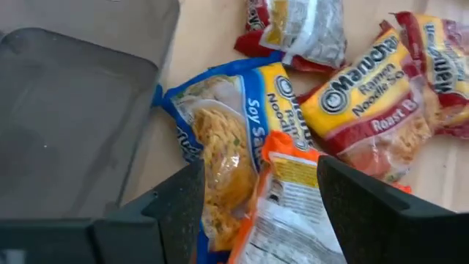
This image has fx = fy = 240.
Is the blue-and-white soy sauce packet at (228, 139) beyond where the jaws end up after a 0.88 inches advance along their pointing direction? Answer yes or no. Yes.
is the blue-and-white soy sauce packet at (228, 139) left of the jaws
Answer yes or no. Yes.
